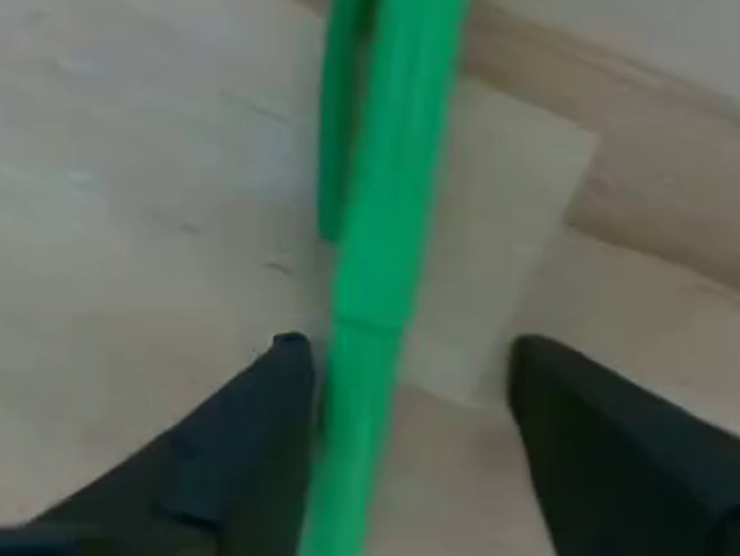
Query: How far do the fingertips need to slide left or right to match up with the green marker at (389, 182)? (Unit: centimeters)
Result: Left by 0.8 cm.
